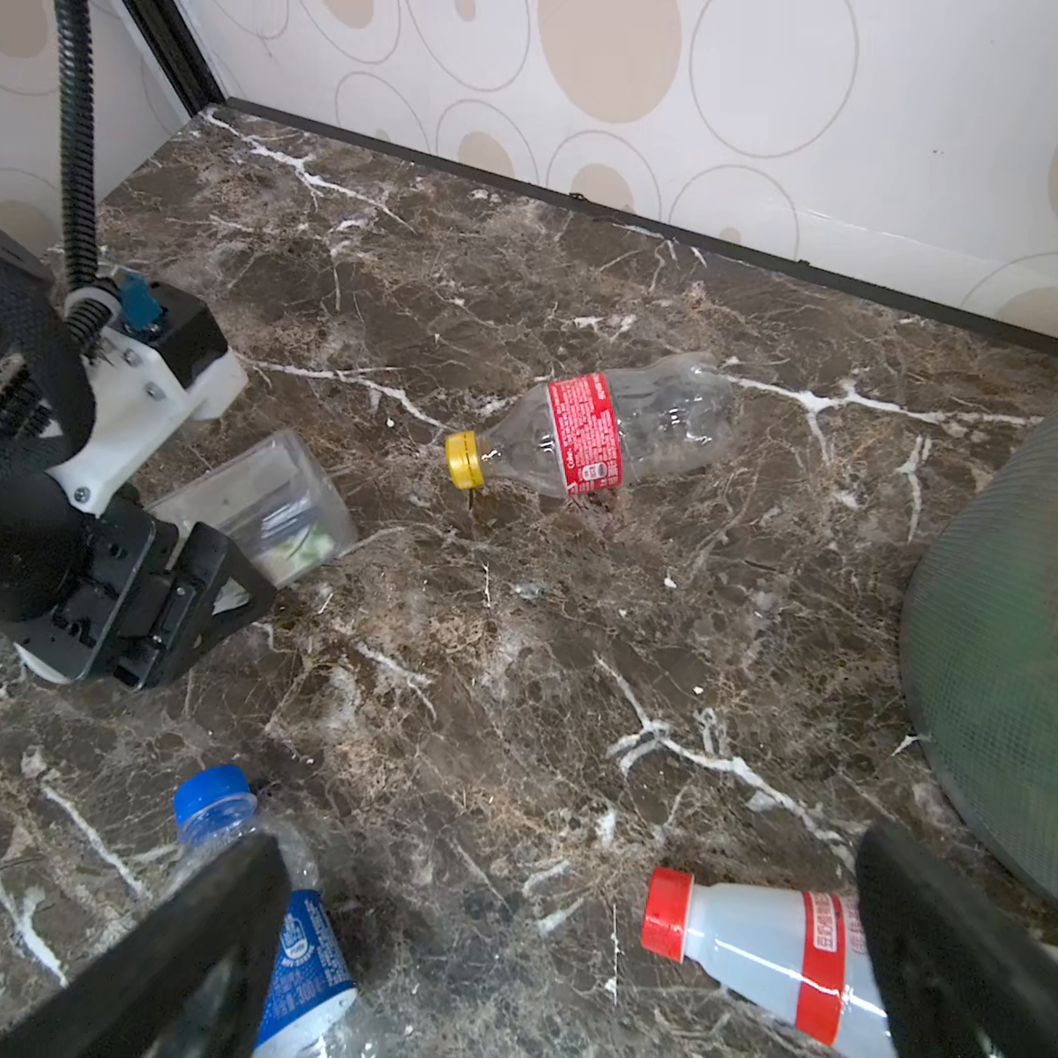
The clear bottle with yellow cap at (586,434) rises 2.4 inches from the floor.
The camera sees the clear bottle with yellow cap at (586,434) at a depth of 12.2 inches.
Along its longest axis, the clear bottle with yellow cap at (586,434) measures 6.5 inches.
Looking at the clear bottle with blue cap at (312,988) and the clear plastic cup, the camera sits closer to the clear bottle with blue cap.
